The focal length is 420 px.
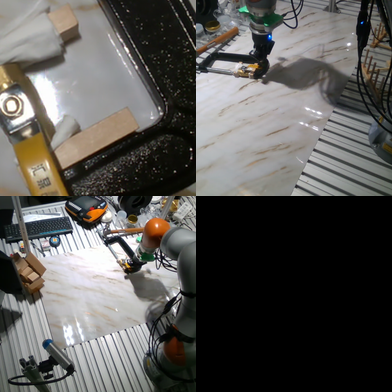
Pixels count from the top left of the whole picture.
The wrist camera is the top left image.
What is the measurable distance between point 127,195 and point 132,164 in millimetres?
18

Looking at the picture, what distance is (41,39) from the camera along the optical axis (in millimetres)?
232

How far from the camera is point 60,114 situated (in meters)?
0.276

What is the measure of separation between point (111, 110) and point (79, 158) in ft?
0.194

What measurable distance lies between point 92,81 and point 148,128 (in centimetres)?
4.9

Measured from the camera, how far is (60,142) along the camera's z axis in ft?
0.751

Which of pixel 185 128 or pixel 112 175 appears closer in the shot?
pixel 112 175

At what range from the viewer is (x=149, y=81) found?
0.271m

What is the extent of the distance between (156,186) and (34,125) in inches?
3.26

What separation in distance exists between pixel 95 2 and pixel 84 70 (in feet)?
0.152

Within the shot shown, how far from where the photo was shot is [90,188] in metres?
0.231

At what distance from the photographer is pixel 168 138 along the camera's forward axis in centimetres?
26.2

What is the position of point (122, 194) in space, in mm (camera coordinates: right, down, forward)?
(13, 53, 234)

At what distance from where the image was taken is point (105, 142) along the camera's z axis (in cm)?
23.0

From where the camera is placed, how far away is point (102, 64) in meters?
0.282

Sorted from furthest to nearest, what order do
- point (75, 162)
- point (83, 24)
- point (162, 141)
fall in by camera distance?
1. point (83, 24)
2. point (162, 141)
3. point (75, 162)

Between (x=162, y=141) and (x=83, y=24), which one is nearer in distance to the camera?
(x=162, y=141)

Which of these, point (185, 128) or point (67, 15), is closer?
point (67, 15)

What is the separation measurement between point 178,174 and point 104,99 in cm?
6.5

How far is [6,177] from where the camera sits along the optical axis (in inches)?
10.61

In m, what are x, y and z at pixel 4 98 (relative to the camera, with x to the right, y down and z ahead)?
(-0.049, 0.000, 0.219)

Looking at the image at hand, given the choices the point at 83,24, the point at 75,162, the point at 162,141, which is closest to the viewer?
the point at 75,162

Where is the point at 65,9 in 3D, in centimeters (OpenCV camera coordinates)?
(-1.8, -4.9, 23.9)
